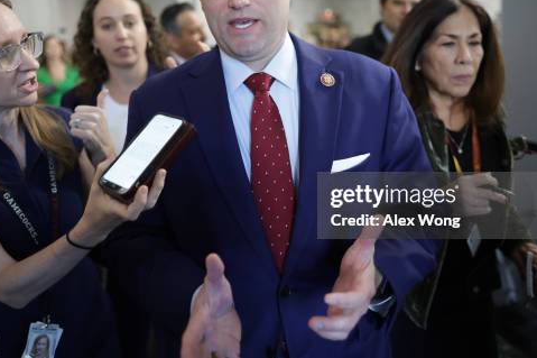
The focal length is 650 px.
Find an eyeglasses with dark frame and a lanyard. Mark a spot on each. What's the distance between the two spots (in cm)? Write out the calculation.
Eyeglasses with dark frame: pixel (11, 53), depth ~ 112.4 cm
Lanyard: pixel (53, 219), depth ~ 120.9 cm
Difference across the image ~ 30.1 cm
Depth difference = 120.9 - 112.4 = 8.5 cm
Distance = sqrt(difference across the image**2 + depth difference**2) = sqrt(30.1**2 + 8.5**2) = 31.3 cm
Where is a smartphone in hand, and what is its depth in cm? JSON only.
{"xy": [146, 156], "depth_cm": 88.9}
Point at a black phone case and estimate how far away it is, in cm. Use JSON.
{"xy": [155, 163], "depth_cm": 88.1}
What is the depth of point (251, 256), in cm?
101.4
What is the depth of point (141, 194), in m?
0.873
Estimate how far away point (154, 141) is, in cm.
89.9
